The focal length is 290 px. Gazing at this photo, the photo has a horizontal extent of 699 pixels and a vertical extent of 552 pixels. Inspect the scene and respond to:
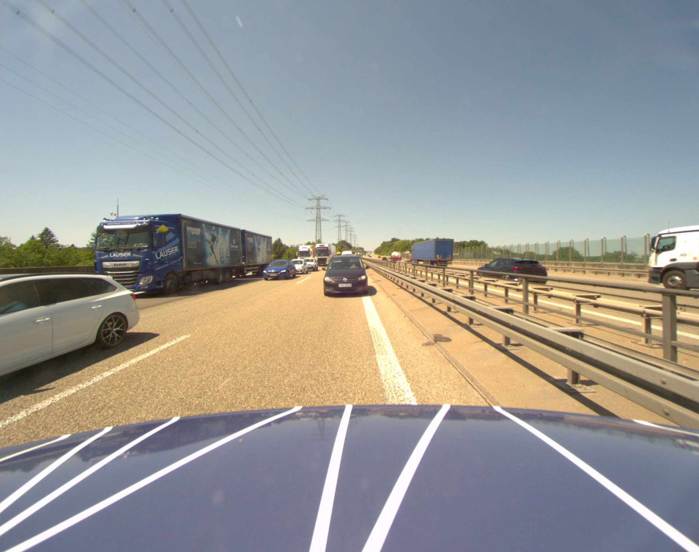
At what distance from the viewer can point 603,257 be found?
1068 inches

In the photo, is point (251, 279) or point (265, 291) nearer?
point (265, 291)

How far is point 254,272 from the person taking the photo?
86.2ft

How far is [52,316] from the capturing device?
4.31 meters

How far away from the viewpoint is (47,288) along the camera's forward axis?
4430 millimetres

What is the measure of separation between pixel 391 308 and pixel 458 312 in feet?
12.0

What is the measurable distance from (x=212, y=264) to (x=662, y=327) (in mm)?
18461

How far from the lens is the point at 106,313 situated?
17.1ft

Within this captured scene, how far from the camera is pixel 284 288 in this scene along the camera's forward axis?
16.1 meters

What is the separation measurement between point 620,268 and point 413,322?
2931 cm

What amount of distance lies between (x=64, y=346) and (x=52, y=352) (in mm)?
192

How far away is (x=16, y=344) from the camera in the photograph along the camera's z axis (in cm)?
379

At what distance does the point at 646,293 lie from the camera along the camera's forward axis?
1382 cm

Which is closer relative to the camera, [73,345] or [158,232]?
[73,345]

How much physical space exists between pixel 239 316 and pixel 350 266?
5.35 meters

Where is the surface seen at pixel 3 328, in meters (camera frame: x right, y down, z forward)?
(-4.40, 0.67, 3.69)

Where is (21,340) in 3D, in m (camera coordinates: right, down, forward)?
(-4.31, 0.85, 3.84)

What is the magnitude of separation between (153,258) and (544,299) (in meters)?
14.2

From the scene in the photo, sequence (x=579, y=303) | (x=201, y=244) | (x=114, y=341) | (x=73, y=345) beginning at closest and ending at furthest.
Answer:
(x=73, y=345) < (x=114, y=341) < (x=579, y=303) < (x=201, y=244)

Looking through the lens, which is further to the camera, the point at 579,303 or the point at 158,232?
the point at 158,232

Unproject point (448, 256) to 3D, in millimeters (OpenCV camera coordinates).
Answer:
(12215, -2470, 35626)

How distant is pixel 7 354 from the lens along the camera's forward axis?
3.67 m

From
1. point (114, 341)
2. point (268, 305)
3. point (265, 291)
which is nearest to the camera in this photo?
point (114, 341)
